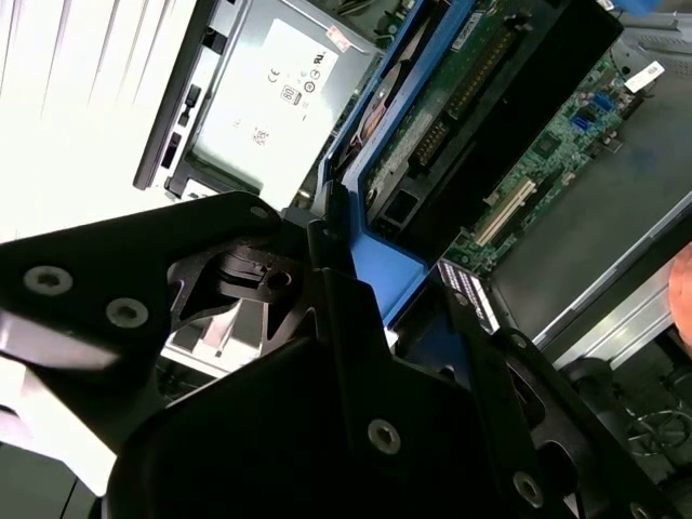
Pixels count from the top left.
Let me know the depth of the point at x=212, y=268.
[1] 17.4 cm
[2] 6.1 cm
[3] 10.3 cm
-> [3] 10.3 cm
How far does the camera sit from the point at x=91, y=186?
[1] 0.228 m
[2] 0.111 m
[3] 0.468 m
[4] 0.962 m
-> [3] 0.468 m
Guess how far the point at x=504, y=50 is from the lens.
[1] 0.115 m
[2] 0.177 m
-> [1] 0.115 m
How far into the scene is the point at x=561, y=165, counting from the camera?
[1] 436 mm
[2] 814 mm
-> [1] 436 mm
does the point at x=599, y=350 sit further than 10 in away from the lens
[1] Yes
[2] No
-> [1] Yes
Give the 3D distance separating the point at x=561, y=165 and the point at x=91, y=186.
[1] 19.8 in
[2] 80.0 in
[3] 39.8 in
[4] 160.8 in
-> [1] 19.8 in
